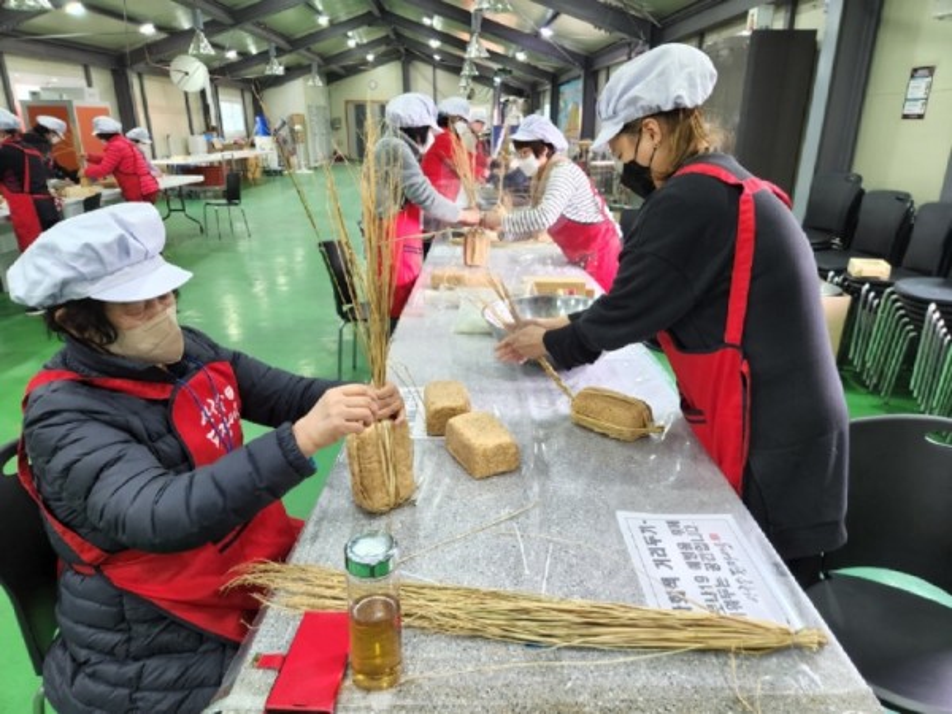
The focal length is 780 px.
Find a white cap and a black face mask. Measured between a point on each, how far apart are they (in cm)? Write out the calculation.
White cap: at (97, 259), depth ≈ 110.3 cm
Black face mask: at (638, 175), depth ≈ 159.3 cm
Difference across the image ≈ 90.3 cm
Depth difference = 159.3 − 110.3 = 49.0 cm
Straight-line distance = √(difference across the image² + depth difference²) = √(90.3² + 49.0²) = 102.7 cm
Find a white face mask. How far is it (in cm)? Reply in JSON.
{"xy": [153, 340], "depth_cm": 120.1}
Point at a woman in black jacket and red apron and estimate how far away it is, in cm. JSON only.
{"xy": [717, 307], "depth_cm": 136.6}
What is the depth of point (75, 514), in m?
1.135
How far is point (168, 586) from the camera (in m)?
1.163
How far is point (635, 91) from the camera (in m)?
1.394
